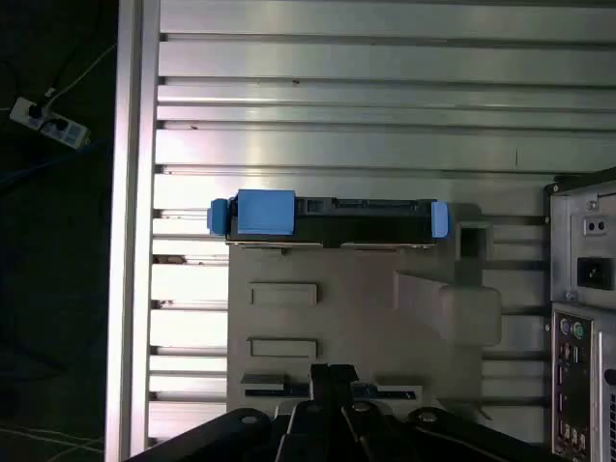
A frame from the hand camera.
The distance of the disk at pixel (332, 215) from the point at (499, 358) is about 25 cm.
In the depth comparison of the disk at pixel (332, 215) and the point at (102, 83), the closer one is the disk at pixel (332, 215).
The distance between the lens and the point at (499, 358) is 33 cm.
